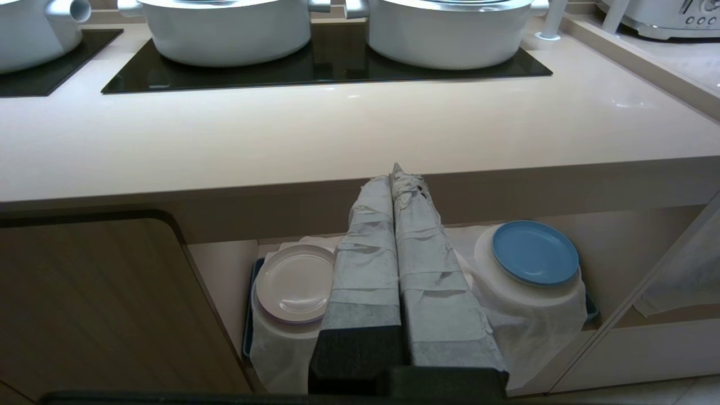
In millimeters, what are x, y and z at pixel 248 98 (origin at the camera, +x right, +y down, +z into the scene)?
(-182, -171, 581)

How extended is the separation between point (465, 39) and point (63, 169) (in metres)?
0.615

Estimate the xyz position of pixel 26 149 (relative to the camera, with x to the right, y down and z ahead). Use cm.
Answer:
(-43.7, -7.2, 46.8)

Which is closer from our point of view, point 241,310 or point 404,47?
point 404,47

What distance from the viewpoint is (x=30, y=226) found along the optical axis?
41.5 centimetres

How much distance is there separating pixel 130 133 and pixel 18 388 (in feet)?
1.782

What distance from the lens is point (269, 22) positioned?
24.78 inches

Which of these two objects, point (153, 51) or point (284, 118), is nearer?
point (284, 118)

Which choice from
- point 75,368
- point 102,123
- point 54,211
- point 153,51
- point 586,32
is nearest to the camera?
point 54,211

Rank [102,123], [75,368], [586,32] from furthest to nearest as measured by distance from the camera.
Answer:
[586,32]
[75,368]
[102,123]

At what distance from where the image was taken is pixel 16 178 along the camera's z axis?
0.425 m

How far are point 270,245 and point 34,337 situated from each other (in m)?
0.485

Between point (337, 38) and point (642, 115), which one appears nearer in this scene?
point (642, 115)

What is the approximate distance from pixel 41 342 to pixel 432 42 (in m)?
0.801

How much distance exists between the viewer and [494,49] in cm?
64.5

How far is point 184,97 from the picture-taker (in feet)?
1.906

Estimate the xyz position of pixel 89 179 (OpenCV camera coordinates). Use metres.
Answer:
(-0.321, -0.030, 0.422)

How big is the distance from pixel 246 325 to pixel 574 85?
0.781m

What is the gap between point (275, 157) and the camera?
0.460m

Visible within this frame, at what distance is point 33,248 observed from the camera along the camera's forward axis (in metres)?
0.437

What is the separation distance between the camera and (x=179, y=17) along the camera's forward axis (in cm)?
59.2

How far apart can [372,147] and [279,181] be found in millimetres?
131

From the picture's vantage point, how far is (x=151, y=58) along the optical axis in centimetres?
69.7
